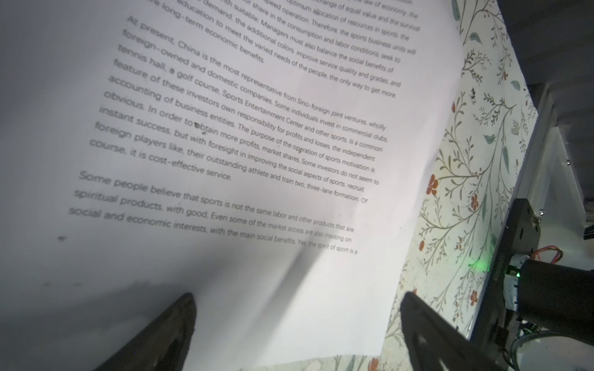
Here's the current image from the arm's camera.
1. How far away does pixel [505, 359] sit from the point where this was shot (metres)?
Its depth is about 0.222 m.
2. How far away does pixel [329, 17] sit from the point where this was shot (metres)?
Its depth is about 0.137 m.
3. How far away does pixel [498, 333] sit from the point where this was shot (metres)?
Its depth is about 0.219 m.
4. How far away does pixel [389, 178] sit from the point where this was shot (metres)?
Its depth is about 0.159 m.
5. How far away does pixel [135, 159] sit from the point where this was shot (metres)?
Its depth is about 0.089 m.
6. How far away does pixel [263, 267] sit from the point where this was shot (metres)?
Its depth is about 0.114 m.
